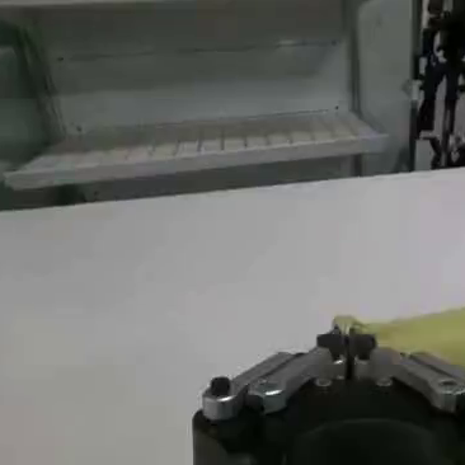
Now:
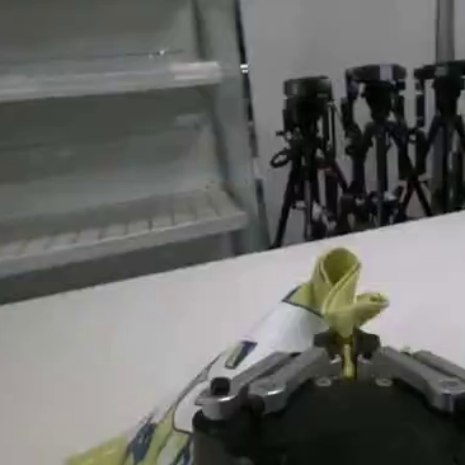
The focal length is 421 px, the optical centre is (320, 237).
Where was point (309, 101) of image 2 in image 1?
[460, 19]
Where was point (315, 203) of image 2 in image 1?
[450, 133]
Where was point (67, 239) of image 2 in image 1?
[215, 145]
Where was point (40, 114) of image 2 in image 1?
[188, 20]
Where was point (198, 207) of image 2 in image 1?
[333, 126]
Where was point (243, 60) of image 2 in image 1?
out of view
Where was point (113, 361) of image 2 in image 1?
[354, 250]
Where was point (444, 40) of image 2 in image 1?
out of view
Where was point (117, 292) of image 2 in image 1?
[316, 192]
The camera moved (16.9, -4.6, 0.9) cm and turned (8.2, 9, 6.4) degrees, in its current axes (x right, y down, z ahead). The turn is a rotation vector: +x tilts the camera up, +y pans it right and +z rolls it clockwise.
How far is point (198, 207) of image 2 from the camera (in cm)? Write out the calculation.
In image 1: (333, 126)
Lens distortion: small
Corrected for the turn = (333, 126) rotated by (-8.2, -9, -6.4) degrees = (258, 191)
Parallax in x = 258 − 198 = 60 px
Pixels from centre = 258 − 320 = -62 px
Depth = (focal length × move right − pixels from centre × move ahead) ÷ parallax = (421 × 16.9 − (-62) × 0.9) ÷ 60 = (7114.9 − (-55.8)) ÷ 60 = 7170.7 ÷ 60 = 119.5 cm
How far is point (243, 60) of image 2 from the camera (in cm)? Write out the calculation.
In image 1: out of view, so can't triangulate
Estimated depth ≈ 87.9 cm
